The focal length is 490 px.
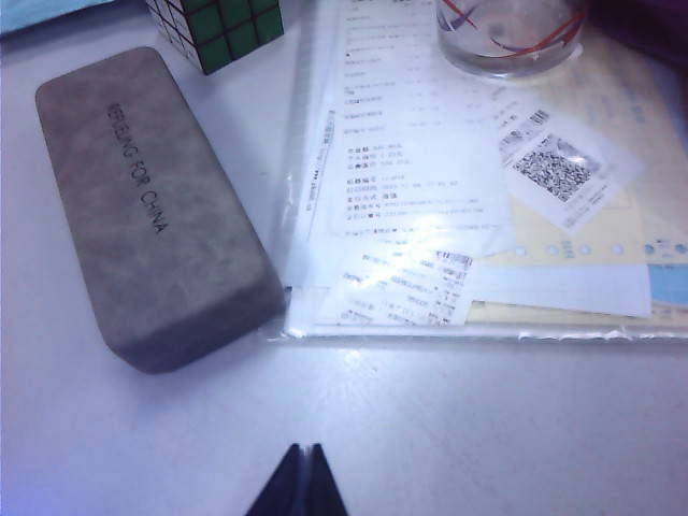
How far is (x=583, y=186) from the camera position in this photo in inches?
8.57

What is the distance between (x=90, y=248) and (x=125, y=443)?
0.242ft

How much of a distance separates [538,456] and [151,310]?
0.145 metres

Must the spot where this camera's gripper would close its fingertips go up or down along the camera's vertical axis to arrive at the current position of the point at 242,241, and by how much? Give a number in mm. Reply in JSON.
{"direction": "up", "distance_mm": 43}

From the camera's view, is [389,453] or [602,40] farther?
[602,40]

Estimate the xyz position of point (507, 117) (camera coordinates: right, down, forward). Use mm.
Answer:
(77, -68, 241)

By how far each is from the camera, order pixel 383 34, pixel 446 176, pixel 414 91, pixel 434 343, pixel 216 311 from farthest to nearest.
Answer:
1. pixel 383 34
2. pixel 414 91
3. pixel 446 176
4. pixel 434 343
5. pixel 216 311

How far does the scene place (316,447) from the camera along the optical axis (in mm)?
178

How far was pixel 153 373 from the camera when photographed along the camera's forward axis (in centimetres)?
18.9

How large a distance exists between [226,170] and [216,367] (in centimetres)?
10.3

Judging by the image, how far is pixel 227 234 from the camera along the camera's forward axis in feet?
0.604

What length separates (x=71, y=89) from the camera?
232 mm

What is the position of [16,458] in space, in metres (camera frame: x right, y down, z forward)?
(-0.124, 0.075, 0.182)

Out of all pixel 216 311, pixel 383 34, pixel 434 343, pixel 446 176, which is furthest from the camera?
pixel 383 34

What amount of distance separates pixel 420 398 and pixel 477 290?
4.9cm

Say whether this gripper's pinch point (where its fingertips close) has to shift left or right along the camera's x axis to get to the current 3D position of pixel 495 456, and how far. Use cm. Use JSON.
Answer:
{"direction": "right", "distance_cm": 6.0}

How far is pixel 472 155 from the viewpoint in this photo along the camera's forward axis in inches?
9.09

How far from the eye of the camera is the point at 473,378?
0.187 metres

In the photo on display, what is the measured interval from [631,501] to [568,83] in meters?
0.191

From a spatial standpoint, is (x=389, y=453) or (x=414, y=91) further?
(x=414, y=91)

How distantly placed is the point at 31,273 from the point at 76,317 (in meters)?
0.035

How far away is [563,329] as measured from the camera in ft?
0.626

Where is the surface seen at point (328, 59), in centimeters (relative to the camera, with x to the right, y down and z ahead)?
(-1.2, -11.2, 27.9)

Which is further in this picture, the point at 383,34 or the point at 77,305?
the point at 383,34

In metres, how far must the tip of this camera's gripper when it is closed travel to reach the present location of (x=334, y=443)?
0.089

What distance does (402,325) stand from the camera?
196 mm

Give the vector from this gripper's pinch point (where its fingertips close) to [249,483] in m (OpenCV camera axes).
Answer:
(-0.026, 0.043, 0.078)
